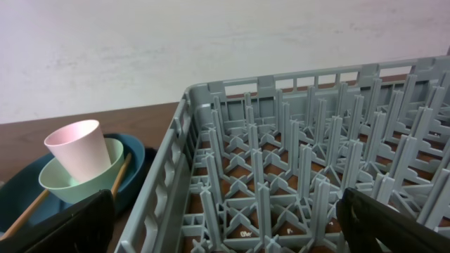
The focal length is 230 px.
How much do the fingers need to go left or right to get in line with the wooden chopstick near (x=24, y=217)? My estimate is 23.5 cm left.
In 3D, how far are the fingertips from the cup near (x=75, y=144)? The cup near (x=75, y=144) is 29.8 cm away.
how much further forward from fingertips to the wooden chopstick near (x=24, y=217) I'd say 12.4 cm.
